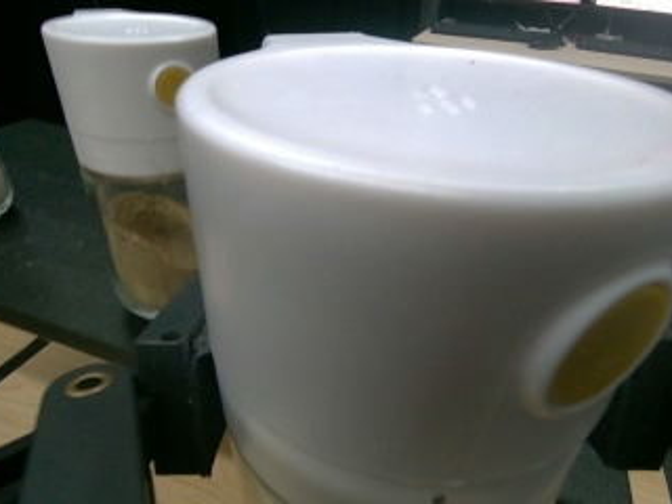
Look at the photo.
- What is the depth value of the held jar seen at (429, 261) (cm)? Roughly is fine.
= 4
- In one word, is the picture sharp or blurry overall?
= Blurry
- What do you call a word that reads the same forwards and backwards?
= A palindrome
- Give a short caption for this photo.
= Gripper holding a white-topped jar
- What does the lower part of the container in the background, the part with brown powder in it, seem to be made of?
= It seems to be made of clear glass or clear plastic.
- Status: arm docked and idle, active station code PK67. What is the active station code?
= PK67
